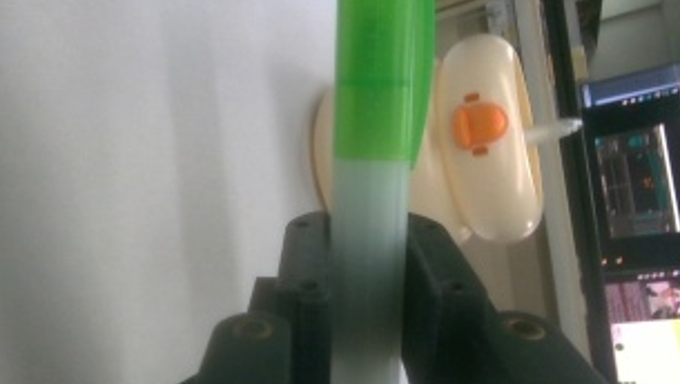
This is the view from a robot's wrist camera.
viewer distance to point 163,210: 0.155 meters
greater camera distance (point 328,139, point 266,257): point 328,139
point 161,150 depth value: 0.158 meters
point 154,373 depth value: 0.140 meters
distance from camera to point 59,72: 0.129 meters
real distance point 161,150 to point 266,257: 0.066 meters
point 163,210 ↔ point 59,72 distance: 0.050 meters
